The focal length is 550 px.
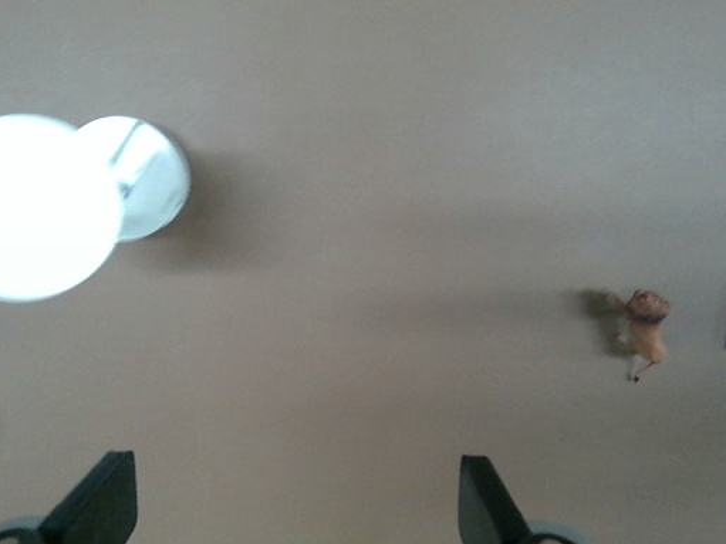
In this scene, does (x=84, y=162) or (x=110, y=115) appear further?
(x=110, y=115)

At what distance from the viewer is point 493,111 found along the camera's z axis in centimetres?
58.0

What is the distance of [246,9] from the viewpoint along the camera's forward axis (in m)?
0.534

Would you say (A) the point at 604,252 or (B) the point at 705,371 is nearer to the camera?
(A) the point at 604,252

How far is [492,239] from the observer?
1.987 ft

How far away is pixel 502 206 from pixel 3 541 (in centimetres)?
55.9

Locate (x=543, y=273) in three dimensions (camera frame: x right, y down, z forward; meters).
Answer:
(0.198, 0.002, 0.619)

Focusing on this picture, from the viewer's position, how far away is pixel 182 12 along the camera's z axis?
1.730 ft

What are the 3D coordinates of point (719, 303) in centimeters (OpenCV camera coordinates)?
(40.9, 3.6, 65.0)

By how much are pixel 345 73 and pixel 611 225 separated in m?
0.331

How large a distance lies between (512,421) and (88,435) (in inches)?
19.02

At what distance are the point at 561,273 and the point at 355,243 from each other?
0.762 feet

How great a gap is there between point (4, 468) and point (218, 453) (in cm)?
23.9

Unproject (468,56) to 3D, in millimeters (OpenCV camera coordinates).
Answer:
(106, -219, 567)

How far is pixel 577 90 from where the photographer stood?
58.6cm

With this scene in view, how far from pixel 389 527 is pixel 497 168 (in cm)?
43.6

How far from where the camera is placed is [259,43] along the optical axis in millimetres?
541

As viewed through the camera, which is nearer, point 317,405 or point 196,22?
point 196,22

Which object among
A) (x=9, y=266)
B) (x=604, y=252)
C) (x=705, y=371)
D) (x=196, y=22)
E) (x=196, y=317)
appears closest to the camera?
(x=9, y=266)

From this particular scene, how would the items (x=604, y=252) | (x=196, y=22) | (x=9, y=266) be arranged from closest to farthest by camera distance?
1. (x=9, y=266)
2. (x=196, y=22)
3. (x=604, y=252)

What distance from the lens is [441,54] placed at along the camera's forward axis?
56.3 cm

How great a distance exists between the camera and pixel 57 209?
0.341 meters

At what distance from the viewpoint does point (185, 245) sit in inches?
22.38
